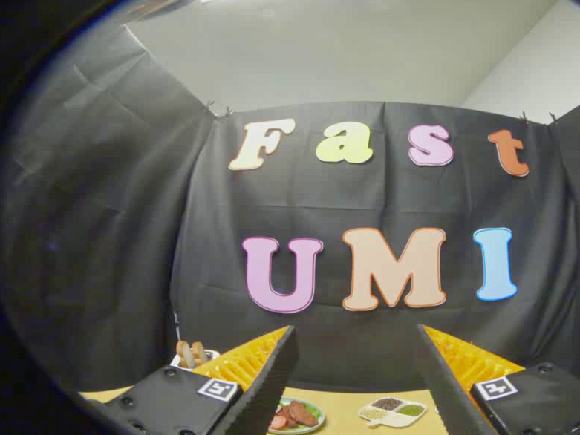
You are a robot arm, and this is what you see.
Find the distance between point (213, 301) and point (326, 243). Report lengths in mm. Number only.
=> 526
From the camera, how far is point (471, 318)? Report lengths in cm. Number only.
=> 58.1
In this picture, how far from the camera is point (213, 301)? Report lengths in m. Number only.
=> 0.898
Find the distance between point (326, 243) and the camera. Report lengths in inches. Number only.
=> 34.0
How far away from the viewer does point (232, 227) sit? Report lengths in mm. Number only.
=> 1001
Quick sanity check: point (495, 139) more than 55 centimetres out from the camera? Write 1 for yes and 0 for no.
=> 1
